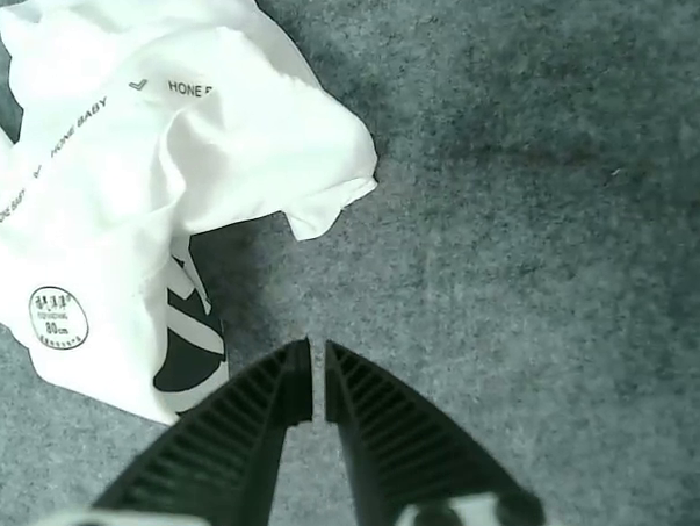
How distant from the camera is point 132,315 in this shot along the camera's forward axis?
164 millimetres

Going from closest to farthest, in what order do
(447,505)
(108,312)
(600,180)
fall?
(447,505), (108,312), (600,180)

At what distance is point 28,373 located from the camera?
0.843ft

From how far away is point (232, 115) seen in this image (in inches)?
7.05

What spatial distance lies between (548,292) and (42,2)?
24.6cm

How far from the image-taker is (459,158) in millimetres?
215

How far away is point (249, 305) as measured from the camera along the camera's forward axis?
23.6 centimetres

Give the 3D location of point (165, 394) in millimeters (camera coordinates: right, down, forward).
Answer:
(-61, 43, 173)

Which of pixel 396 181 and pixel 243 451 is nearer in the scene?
pixel 243 451

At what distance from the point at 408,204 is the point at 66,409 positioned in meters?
0.19

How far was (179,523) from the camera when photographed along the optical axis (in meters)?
0.07

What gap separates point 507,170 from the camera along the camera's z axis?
21.3cm

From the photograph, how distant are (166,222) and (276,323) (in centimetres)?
8.2

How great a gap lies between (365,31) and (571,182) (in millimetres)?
103

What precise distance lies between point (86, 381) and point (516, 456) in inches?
6.90

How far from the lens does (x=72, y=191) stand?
16.8 centimetres

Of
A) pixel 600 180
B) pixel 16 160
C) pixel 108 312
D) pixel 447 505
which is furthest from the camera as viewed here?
pixel 600 180

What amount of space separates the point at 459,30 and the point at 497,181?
0.06 meters

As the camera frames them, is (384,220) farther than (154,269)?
Yes

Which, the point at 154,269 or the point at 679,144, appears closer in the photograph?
the point at 154,269

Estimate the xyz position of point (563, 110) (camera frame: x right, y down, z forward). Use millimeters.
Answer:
(84, -60, 208)

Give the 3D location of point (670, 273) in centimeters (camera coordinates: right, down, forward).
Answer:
(12.7, 0.4, 21.2)

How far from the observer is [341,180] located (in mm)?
195
